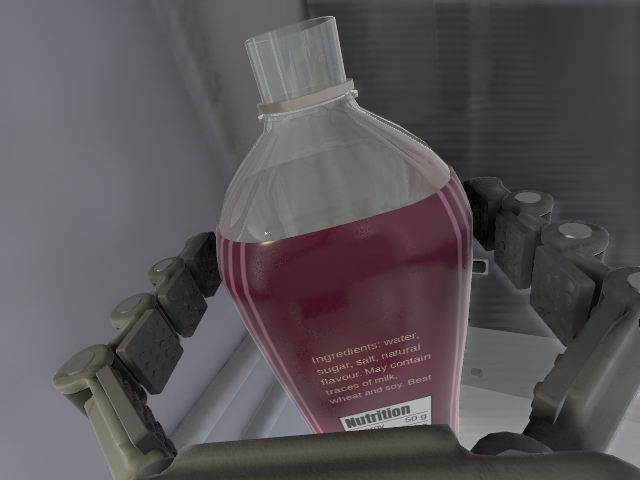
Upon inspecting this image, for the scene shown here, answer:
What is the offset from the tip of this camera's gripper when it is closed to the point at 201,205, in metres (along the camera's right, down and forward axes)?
(-0.109, -0.024, 0.119)

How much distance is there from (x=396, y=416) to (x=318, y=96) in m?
0.124

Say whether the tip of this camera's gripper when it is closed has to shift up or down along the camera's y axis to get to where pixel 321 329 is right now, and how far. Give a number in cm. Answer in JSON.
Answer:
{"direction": "down", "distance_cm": 3.3}

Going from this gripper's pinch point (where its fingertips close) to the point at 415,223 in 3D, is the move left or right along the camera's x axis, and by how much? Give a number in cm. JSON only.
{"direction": "right", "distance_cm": 1.8}

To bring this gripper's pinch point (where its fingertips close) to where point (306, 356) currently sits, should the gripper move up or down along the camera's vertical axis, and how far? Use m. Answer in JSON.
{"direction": "down", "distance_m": 0.044}

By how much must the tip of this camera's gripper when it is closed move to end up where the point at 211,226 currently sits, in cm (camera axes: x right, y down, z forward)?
(-10.4, -0.6, 13.0)

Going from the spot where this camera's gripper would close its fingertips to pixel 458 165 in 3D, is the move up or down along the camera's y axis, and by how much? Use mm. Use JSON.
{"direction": "up", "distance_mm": 42}

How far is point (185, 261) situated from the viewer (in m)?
0.134

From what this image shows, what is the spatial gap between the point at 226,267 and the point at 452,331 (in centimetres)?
7.8

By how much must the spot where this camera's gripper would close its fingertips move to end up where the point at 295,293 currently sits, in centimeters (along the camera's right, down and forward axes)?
(-1.4, 2.1, -6.1)

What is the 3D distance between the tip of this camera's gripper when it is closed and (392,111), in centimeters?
9.9

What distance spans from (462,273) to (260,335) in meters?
0.067

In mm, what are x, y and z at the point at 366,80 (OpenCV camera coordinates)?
(29, -100, 196)

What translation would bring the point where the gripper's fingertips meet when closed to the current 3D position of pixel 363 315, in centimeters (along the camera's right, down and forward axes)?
(0.6, 2.9, -5.4)

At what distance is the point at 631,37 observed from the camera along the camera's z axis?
0.463 feet

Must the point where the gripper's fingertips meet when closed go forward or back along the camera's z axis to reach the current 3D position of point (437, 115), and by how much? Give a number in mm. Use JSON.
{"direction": "forward", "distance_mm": 41}

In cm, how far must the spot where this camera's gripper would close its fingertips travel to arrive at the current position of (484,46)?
12.4

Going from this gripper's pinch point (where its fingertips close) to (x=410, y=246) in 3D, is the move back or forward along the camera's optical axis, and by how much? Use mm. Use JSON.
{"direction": "back", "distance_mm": 63}

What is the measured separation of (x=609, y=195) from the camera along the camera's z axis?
0.579 ft

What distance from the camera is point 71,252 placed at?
0.185 meters
